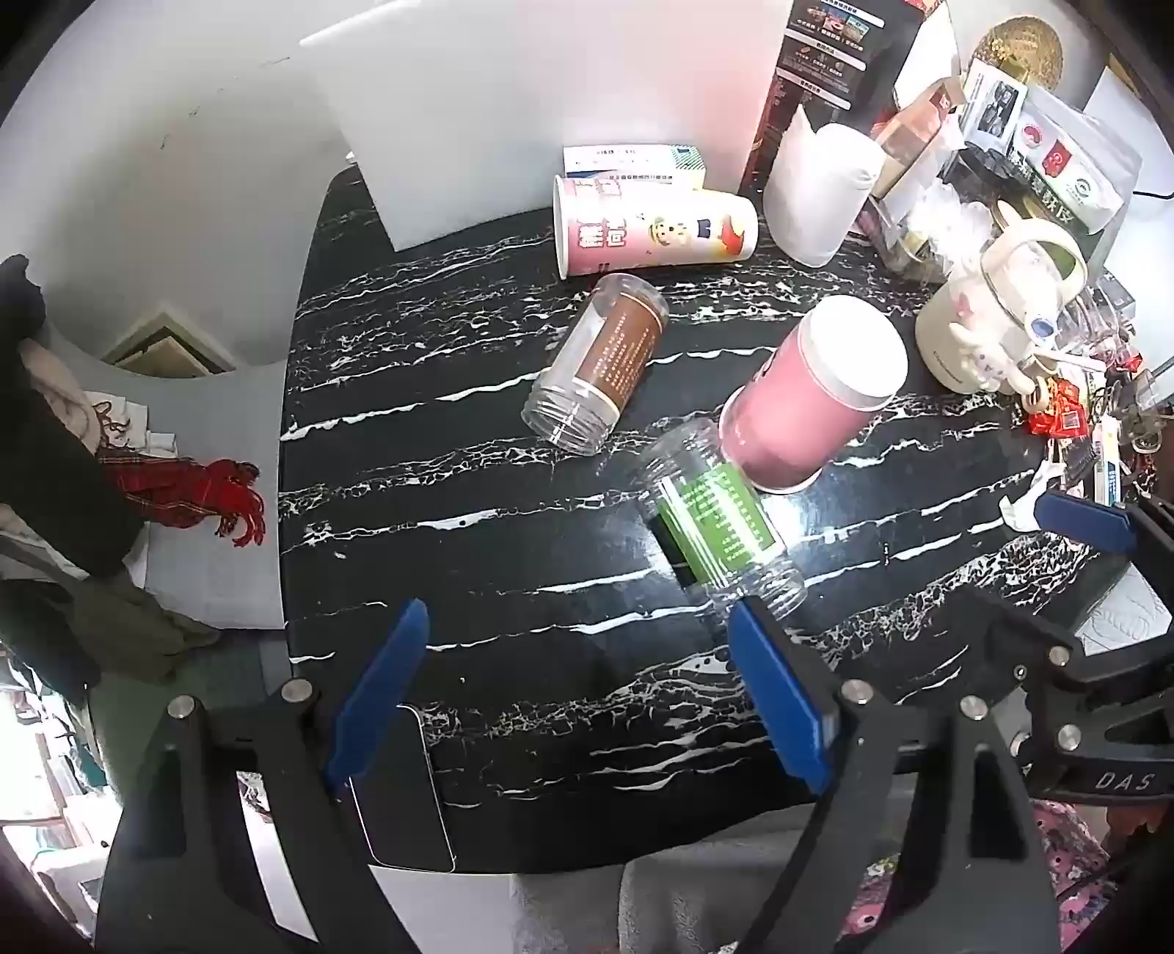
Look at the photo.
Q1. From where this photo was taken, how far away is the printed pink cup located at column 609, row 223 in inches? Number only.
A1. 11.7

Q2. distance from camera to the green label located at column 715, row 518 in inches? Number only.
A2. 9.7

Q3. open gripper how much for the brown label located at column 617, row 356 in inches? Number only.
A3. 1.4

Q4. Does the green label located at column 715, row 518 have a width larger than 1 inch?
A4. yes

